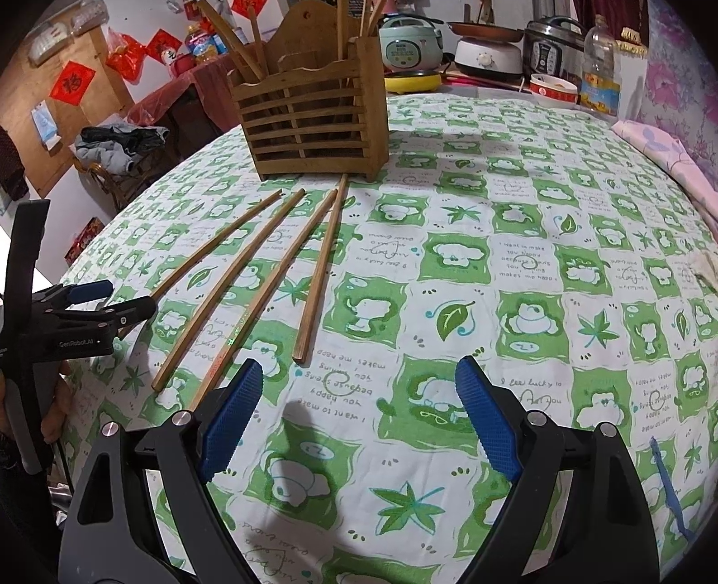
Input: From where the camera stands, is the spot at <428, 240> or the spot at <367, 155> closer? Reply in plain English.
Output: The spot at <428, 240> sits closer.
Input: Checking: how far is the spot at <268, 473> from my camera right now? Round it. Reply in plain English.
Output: The camera is 10 cm from the spot at <268, 473>.
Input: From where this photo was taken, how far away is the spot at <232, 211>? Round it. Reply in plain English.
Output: Roughly 26 cm.
